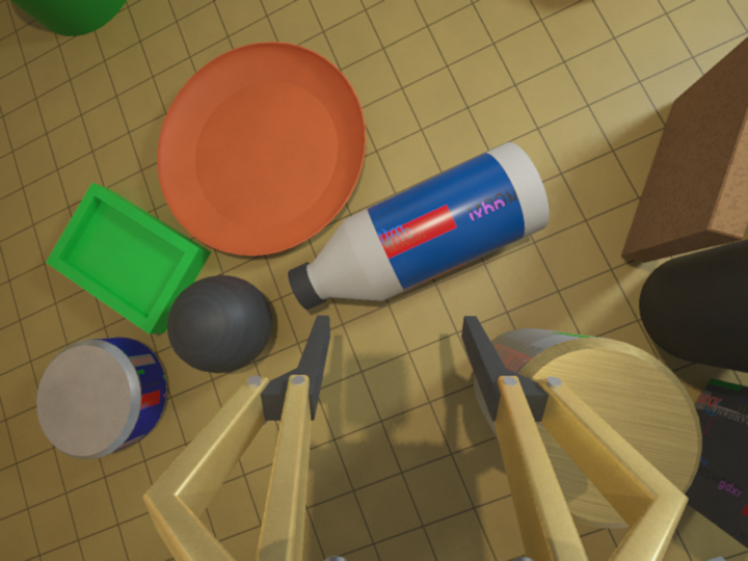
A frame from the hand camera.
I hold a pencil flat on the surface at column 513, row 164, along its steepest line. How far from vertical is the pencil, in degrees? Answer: Approx. 73 degrees
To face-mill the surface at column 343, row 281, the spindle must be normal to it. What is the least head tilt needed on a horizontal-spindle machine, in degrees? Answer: Approx. 51 degrees
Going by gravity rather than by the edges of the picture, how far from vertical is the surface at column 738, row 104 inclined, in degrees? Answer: Approx. 0 degrees
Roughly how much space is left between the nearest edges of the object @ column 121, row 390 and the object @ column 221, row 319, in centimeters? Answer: Approx. 4 cm
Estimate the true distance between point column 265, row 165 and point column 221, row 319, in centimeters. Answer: Approx. 14 cm
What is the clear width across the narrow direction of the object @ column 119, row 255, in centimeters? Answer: Approx. 6 cm
